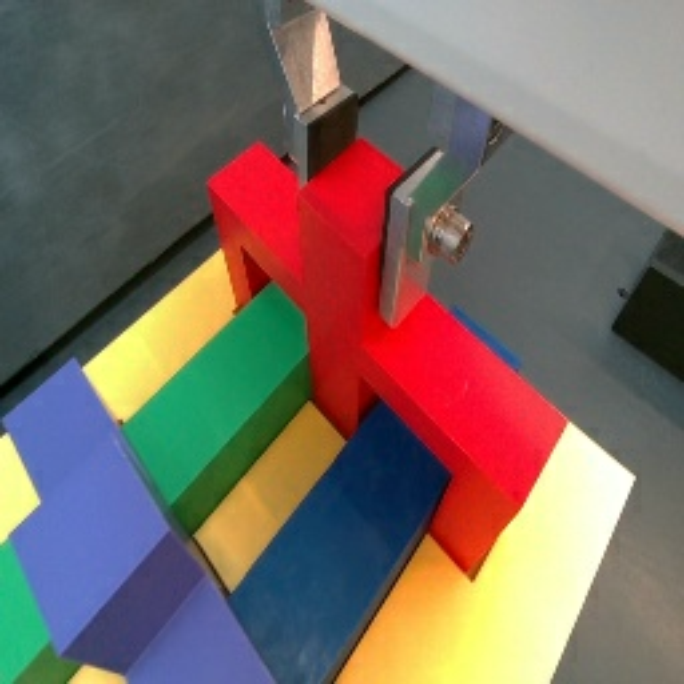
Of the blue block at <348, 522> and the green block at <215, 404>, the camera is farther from the green block.
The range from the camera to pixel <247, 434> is 18 cm.
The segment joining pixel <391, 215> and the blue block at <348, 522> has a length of 9 cm.
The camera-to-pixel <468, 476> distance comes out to 14 cm.
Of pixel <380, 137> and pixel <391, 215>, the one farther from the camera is pixel <380, 137>.
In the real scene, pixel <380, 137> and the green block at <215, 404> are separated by 29 cm, point to point.
